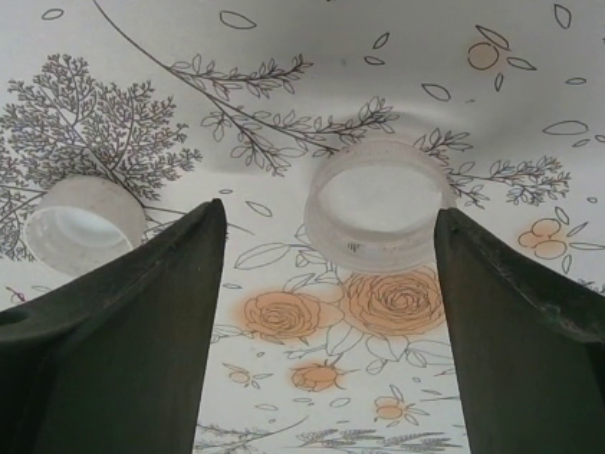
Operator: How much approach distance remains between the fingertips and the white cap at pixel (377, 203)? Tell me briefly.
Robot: Roughly 1 cm ahead of the tips.
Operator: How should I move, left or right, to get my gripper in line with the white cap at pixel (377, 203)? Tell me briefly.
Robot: I'd say right.
